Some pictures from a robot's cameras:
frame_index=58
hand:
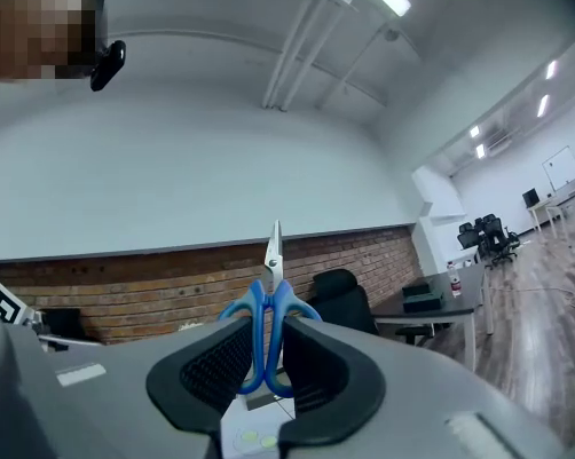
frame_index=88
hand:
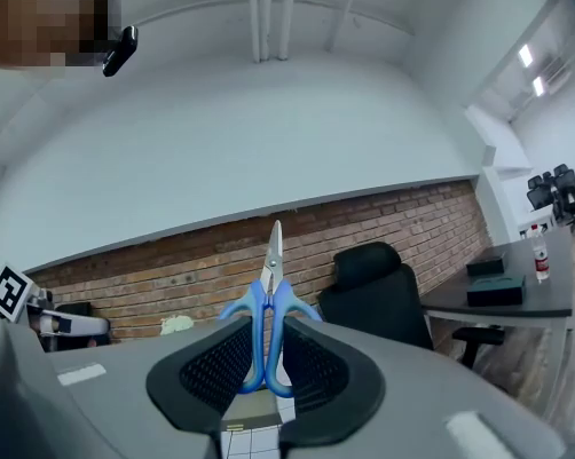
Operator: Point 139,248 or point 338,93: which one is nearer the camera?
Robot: Point 139,248.
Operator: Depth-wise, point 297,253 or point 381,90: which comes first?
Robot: Point 297,253.
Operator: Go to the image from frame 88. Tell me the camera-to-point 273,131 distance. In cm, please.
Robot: Approx. 89.8 cm.
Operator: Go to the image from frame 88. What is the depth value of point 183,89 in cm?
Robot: Approx. 91.8 cm.
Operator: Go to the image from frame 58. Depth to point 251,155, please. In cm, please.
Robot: Approx. 118.3 cm.
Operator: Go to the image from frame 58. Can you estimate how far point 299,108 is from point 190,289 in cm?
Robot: Approx. 212.0 cm.
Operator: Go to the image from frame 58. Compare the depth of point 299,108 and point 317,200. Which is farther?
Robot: Point 299,108.
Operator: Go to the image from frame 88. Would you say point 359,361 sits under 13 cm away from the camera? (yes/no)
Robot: Yes.
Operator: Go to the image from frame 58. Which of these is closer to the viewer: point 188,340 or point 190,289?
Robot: Point 188,340.
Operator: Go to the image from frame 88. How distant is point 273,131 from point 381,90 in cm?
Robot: Approx. 122.8 cm.
